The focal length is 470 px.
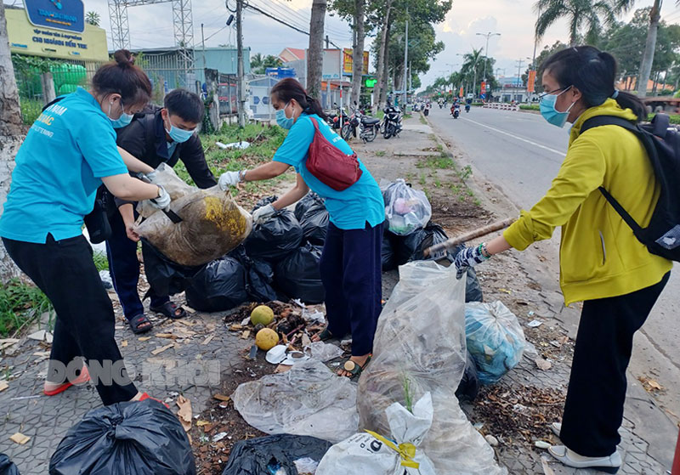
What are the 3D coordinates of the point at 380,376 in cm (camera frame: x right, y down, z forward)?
(18, 62, 210)

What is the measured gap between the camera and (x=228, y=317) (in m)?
3.55

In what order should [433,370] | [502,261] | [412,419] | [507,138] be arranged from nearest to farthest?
[412,419]
[433,370]
[502,261]
[507,138]

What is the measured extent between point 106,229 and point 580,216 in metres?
2.39

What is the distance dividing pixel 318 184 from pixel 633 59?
60.8m

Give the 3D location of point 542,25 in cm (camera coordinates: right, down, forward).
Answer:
(1405, -1472, 3238)

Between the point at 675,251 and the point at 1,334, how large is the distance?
13.5 ft

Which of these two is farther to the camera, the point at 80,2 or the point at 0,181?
the point at 80,2

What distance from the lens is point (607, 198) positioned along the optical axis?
1.89 metres

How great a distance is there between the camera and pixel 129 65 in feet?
7.54

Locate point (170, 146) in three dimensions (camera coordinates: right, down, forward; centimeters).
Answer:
(-116, -62, 320)

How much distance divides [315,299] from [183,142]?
1.60 meters

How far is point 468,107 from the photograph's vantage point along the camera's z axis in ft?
157

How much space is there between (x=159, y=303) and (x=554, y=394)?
111 inches

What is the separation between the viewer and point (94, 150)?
2066 mm

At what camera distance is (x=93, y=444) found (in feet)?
5.24

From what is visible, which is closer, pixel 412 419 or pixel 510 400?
pixel 412 419

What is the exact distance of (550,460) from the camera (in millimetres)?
2236

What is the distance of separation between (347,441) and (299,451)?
0.43m

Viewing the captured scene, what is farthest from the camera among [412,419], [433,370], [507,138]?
[507,138]

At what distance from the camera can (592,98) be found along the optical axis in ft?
6.47

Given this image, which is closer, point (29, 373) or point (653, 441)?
point (653, 441)

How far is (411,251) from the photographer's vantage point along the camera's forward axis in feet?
13.6
